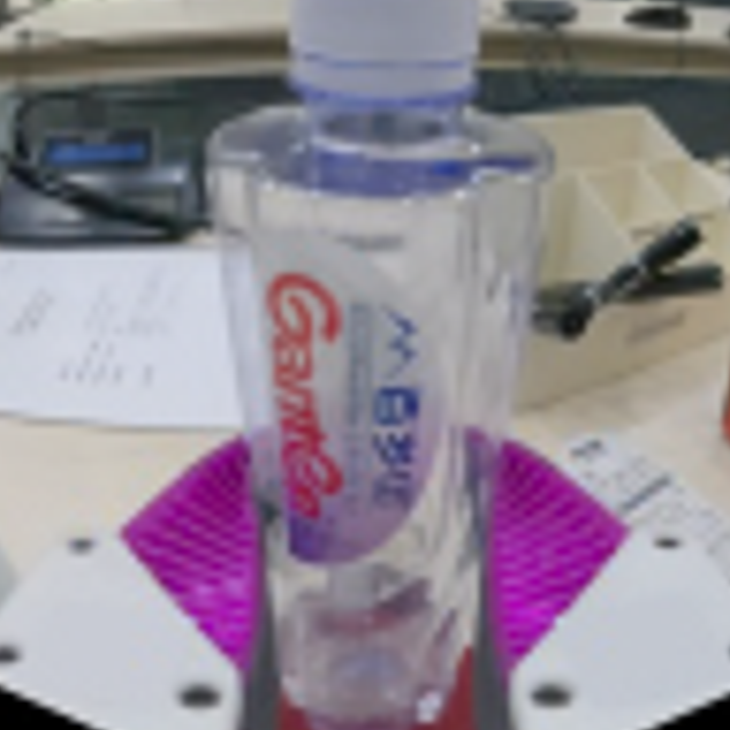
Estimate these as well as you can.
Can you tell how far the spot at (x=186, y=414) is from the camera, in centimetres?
37.0
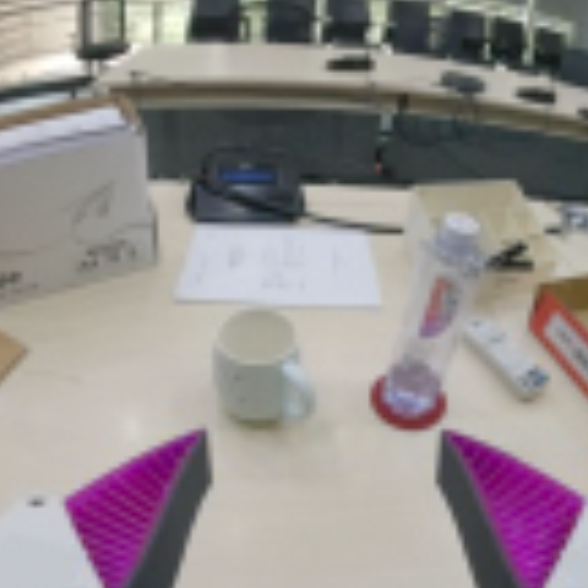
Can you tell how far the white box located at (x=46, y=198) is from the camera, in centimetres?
55.6
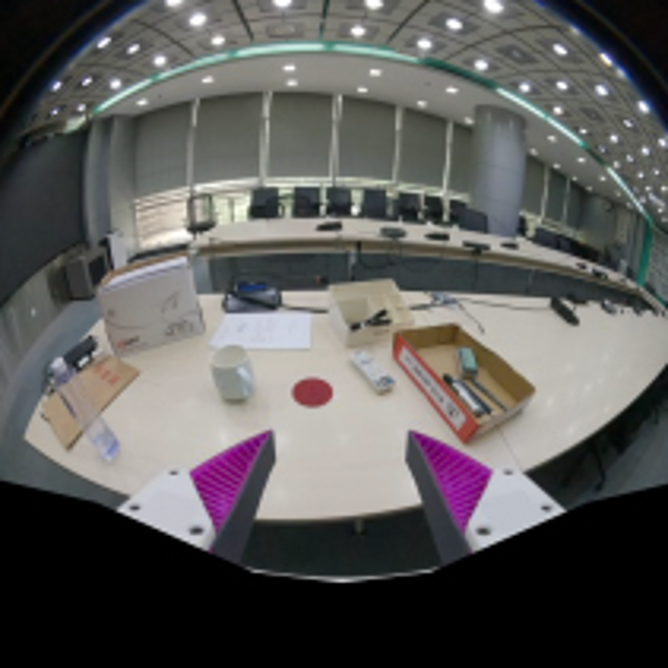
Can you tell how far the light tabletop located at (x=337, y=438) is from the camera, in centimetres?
50.5
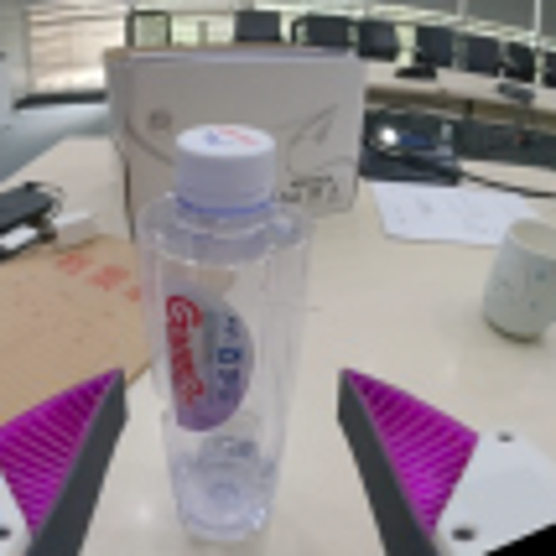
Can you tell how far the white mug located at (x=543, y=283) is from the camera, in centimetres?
37.5
